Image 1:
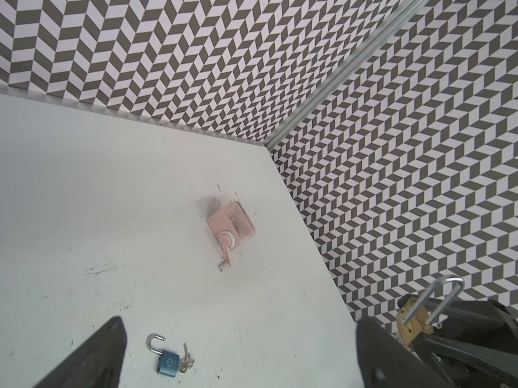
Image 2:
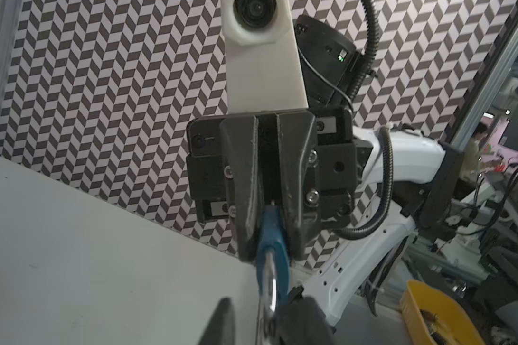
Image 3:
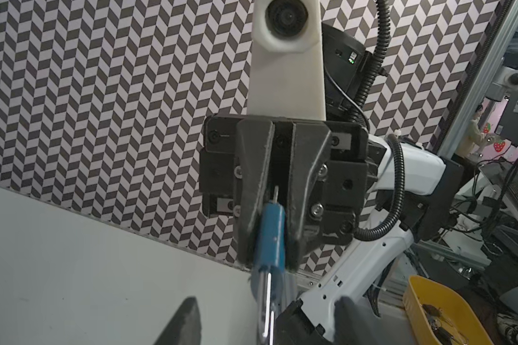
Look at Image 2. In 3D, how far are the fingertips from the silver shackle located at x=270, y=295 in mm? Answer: Approximately 6 millimeters.
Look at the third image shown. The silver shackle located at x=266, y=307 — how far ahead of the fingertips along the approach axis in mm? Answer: Something like 8 millimeters.
